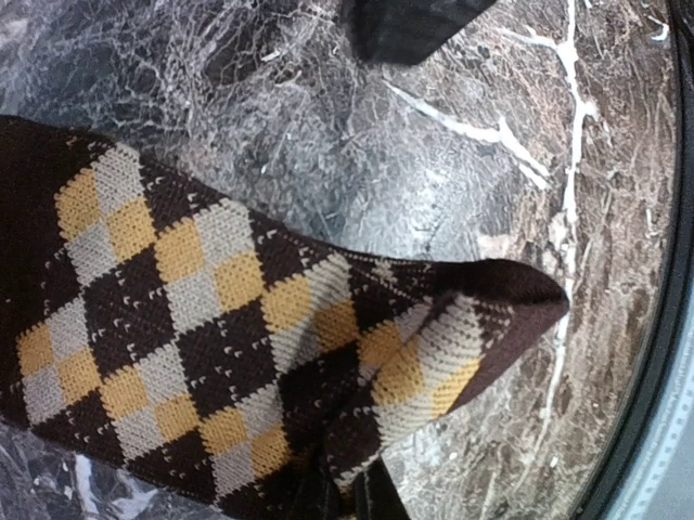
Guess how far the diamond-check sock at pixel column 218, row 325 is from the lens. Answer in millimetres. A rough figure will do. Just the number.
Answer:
83
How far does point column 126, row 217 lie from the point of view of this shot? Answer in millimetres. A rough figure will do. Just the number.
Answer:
75
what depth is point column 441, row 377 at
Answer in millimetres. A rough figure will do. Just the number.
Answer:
67
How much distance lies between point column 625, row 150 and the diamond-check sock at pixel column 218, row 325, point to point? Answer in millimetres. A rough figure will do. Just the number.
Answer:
194
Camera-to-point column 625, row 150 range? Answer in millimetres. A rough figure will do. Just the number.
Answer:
141
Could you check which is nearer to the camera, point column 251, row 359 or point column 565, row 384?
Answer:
point column 251, row 359
